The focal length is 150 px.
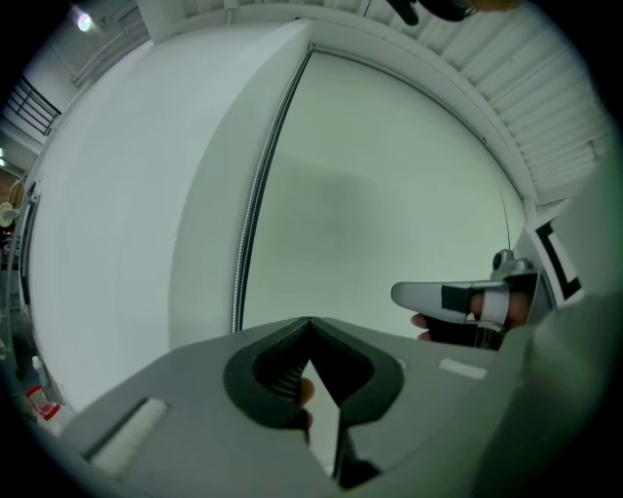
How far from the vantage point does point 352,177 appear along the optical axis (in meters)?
0.349

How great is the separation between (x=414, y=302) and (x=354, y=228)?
0.248 metres

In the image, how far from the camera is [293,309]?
11.32 inches

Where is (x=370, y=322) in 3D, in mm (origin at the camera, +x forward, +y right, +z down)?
(309, 139, 175)

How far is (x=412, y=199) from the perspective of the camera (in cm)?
37.3

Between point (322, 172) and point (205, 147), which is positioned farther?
point (322, 172)

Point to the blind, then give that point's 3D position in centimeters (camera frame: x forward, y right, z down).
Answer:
[390,194], at (36.2, 22.0, -15.0)

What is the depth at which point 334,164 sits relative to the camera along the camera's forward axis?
345mm

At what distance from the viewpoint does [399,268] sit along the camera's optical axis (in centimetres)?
33.8

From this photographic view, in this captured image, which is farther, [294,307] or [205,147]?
[294,307]

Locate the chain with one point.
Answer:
(256, 203)

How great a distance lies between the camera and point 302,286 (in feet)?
0.977

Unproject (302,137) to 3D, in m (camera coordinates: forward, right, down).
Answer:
(0.341, -0.024, -0.300)

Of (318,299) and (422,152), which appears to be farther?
(422,152)

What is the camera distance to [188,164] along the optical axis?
0.112 m

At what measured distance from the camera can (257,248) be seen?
292mm

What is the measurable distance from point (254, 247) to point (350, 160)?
1.087ft

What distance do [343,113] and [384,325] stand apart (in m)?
0.647

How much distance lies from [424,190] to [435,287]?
46.0cm
